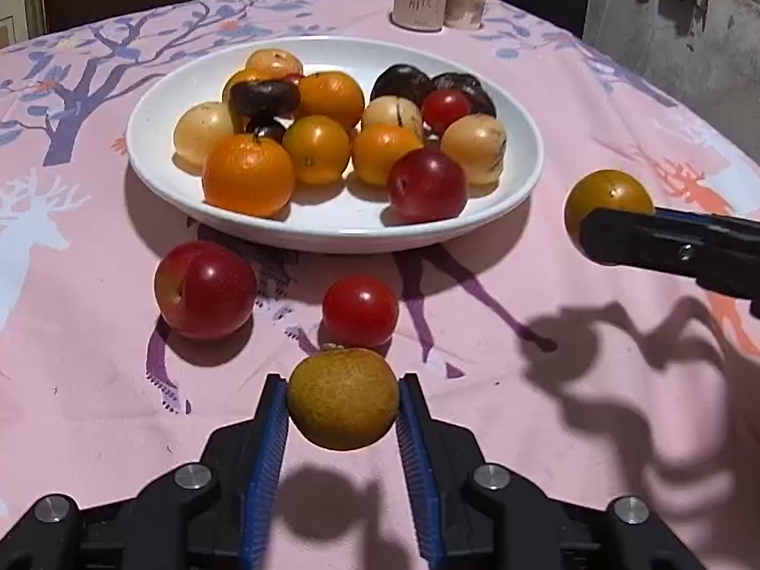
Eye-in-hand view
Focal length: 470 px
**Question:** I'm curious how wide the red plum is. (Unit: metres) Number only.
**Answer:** 0.042

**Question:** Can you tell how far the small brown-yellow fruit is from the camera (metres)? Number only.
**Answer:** 0.107

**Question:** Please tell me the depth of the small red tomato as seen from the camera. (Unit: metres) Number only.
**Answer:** 0.179

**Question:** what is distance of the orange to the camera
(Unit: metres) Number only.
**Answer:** 0.148

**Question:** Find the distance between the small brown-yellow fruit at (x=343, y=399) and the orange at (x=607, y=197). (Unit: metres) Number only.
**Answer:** 0.119

